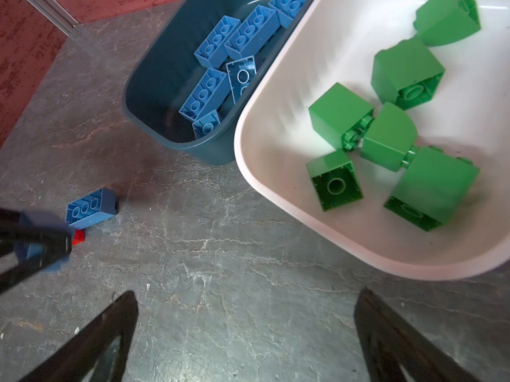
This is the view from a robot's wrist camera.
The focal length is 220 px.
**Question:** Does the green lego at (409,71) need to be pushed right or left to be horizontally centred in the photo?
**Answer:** left

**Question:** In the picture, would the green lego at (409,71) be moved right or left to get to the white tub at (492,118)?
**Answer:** right

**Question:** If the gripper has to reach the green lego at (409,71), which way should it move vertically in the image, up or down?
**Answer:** up

